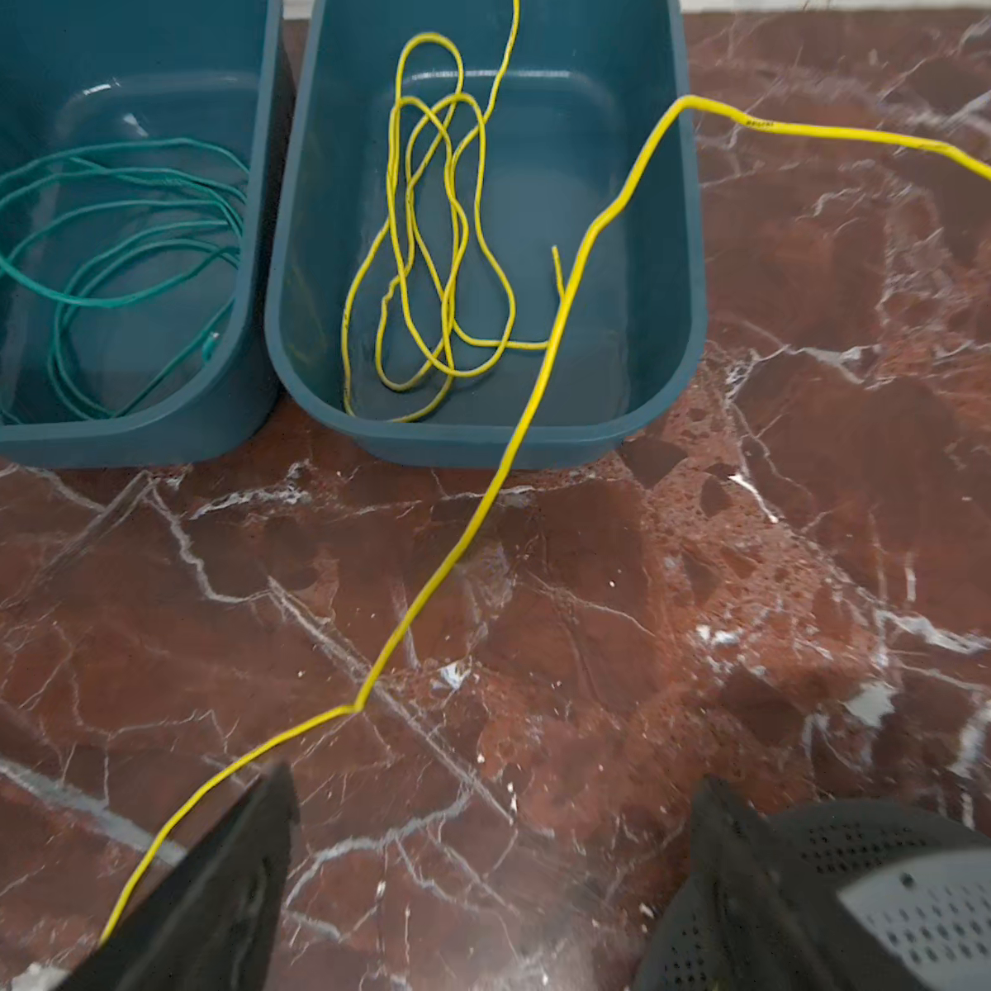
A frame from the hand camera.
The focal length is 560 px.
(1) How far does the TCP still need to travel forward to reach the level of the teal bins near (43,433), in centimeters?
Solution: 12.7 cm
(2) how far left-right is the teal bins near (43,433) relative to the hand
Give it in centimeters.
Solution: 15.7 cm to the left
